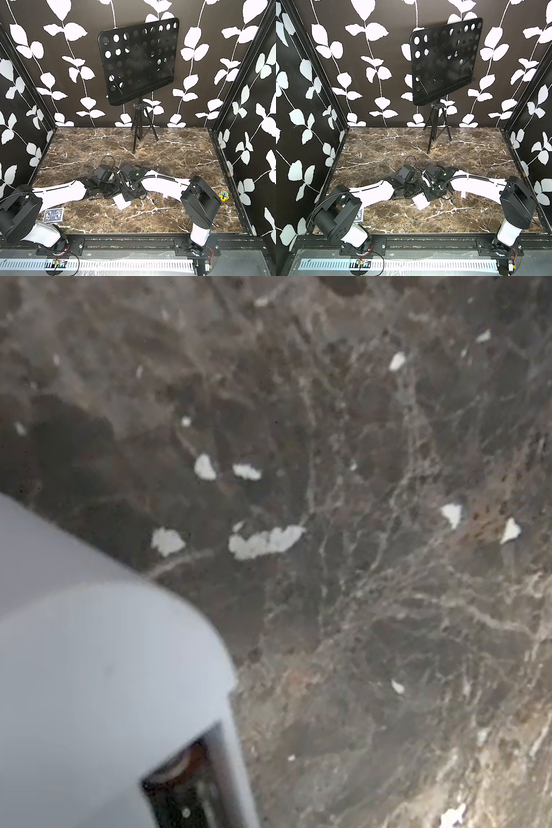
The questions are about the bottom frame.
Looking at this photo, what's the depth of the spot at (10,360) (centimeters)? Format: JSON
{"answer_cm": 9.7}
Distance from the spot at (353,521) to the spot at (435,373) (centimeters)? Format: JSON
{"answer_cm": 3.5}
How far away from the viewer does the spot at (137,326) sit (centimeters)? Format: JSON
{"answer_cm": 10.9}
From the camera, how far is the spot at (372,517) (centimeters)? Format: JSON
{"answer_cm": 15.5}
Depth to the spot at (377,601), please. Give it in centimeters. Format: JSON
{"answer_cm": 16.3}
